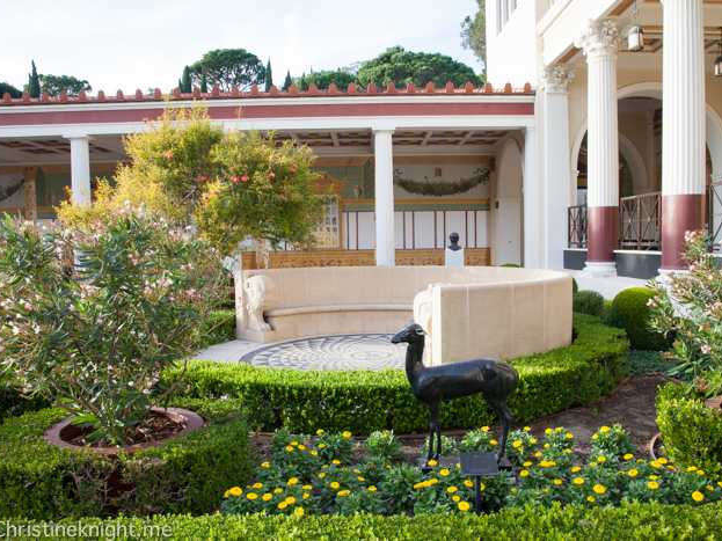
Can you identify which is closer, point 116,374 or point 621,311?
point 116,374

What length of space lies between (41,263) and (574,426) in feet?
15.2

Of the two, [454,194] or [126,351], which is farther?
[454,194]

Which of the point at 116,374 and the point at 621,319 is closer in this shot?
the point at 116,374

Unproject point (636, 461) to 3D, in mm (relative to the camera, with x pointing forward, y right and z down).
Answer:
(3708, 1969, 1365)

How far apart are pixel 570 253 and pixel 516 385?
10.6 meters

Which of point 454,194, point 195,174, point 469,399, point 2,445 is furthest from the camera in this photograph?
point 454,194

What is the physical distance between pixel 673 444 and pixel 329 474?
242 centimetres

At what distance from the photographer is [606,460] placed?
3.74 meters

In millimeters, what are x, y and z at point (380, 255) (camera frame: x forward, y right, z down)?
(13968, 529, -400)

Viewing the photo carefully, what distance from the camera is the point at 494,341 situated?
5617mm

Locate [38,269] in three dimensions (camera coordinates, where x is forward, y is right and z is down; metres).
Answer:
(3.35, -2.02, -0.01)

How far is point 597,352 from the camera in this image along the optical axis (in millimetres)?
5956

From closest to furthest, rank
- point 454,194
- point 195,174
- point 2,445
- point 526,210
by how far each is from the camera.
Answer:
point 2,445
point 195,174
point 526,210
point 454,194

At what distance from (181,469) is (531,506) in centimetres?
199

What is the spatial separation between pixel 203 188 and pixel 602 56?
8816 mm

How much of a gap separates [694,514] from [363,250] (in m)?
16.9

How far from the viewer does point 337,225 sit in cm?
1937

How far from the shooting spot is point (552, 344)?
245 inches

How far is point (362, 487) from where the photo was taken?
3.31 m

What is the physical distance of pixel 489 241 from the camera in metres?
19.6

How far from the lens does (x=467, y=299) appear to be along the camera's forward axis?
5364 mm

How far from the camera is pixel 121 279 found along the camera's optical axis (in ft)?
10.6
